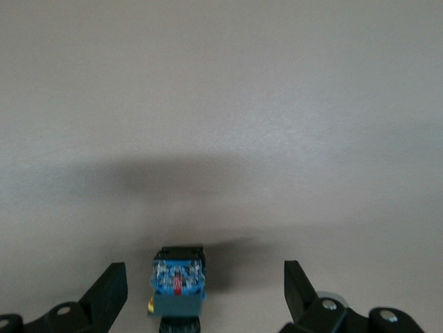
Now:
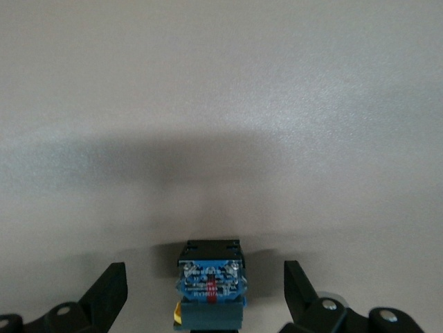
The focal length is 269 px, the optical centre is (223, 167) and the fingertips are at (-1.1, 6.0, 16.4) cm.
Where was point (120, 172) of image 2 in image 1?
[111, 191]
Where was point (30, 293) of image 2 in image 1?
[29, 289]
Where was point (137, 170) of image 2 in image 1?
[125, 189]
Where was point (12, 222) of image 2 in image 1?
[19, 230]
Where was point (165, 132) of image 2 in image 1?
[152, 157]
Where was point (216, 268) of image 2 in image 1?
[182, 267]
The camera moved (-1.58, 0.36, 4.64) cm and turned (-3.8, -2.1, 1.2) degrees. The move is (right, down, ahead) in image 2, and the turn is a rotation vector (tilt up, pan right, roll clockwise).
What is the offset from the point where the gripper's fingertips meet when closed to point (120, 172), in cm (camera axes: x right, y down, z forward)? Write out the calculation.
Same point in image 1: (111, 191)
Lens distortion: small
Corrected for the turn = (111, 191) rotated by (3.8, 2.1, -1.2) degrees = (123, 175)
Shift in x = 123 - 120 = 3 px, too small to triangulate
Estimated depth ~ 16.1 cm
Right of the camera = (x - centre x) * depth / focal length = (120 - 223) * 16.1 / 269 = -6.2 cm
Down from the camera = (y - centre y) * depth / focal length = (172 - 167) * 16.1 / 269 = 0.3 cm
Offset = (right, down, depth) - fingertips = (-6.2, 0.3, 16.1) - (-1.1, 6.0, 16.4) = (-5.1, -5.7, -0.3) cm
Between the fingers? no
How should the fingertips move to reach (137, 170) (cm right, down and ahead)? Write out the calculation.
Same point in image 1: (125, 189)
Lens distortion: small
Corrected for the turn = (125, 189) rotated by (3.8, 2.1, -1.2) degrees = (137, 173)
Shift in y = 173 - 170 = 3 px, too small to triangulate
Estimated depth ~ 16.1 cm
Right of the camera = (x - centre x) * depth / focal length = (137 - 223) * 16.1 / 269 = -5.1 cm
Down from the camera = (y - centre y) * depth / focal length = (170 - 167) * 16.1 / 269 = 0.2 cm
Offset = (right, down, depth) - fingertips = (-5.1, 0.2, 16.1) - (-1.1, 6.0, 16.4) = (-4.0, -5.8, -0.3) cm
Between the fingers? no
